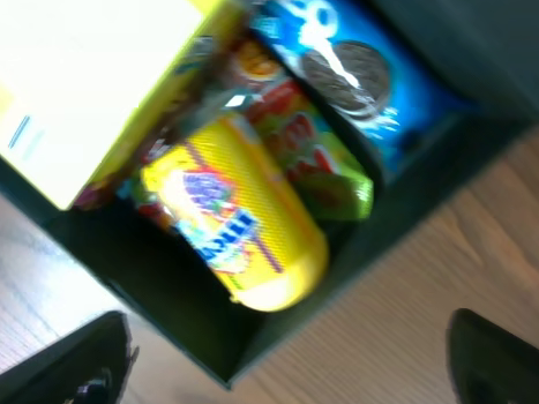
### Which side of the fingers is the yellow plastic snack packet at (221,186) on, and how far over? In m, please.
The sideways correction needed to align the end effector with the yellow plastic snack packet at (221,186) is 0.027 m left.

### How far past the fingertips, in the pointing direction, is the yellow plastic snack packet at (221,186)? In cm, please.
The along-axis distance from the fingertips to the yellow plastic snack packet at (221,186) works out to 7.9 cm.

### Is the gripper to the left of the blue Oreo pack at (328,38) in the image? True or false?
True

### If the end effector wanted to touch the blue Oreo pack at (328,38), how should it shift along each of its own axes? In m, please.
The hand-frame displacement from the fingertips to the blue Oreo pack at (328,38) is 0.020 m right, 0.068 m up and 0.112 m forward.

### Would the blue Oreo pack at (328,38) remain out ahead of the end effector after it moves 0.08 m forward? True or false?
True

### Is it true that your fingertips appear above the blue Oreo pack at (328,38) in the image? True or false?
False.

